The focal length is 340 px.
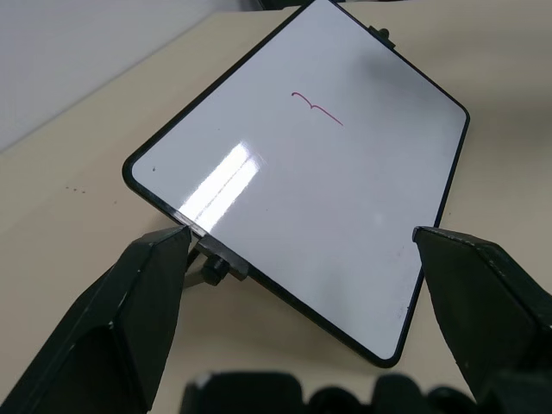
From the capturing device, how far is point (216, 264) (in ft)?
0.60

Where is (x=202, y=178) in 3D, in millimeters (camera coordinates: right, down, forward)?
(-46, -19, 208)

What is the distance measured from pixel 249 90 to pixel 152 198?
11.4 cm

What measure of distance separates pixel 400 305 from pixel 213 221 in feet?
0.45

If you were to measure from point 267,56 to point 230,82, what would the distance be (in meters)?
0.05

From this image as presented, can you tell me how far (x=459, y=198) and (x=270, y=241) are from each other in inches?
7.22

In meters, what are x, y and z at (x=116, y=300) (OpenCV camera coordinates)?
(-0.029, 0.017, 0.061)

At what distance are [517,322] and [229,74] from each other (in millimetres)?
236

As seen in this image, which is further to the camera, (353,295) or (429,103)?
(429,103)

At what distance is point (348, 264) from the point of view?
0.22 metres

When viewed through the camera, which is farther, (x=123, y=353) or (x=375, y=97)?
(x=375, y=97)

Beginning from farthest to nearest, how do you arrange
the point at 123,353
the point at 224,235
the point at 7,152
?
the point at 7,152
the point at 224,235
the point at 123,353

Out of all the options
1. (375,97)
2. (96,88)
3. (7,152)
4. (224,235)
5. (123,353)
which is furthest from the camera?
(96,88)

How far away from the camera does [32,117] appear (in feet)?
1.69

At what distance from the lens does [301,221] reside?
22.4 cm

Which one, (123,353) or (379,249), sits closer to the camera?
(123,353)

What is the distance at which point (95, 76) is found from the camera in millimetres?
591

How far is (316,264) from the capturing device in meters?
0.21

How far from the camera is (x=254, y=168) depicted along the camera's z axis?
0.739 feet

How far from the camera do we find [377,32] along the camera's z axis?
349mm

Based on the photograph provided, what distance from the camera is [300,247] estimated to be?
0.22m

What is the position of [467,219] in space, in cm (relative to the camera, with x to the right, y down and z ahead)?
(15.6, 0.9, 27.4)

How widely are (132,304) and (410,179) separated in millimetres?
261
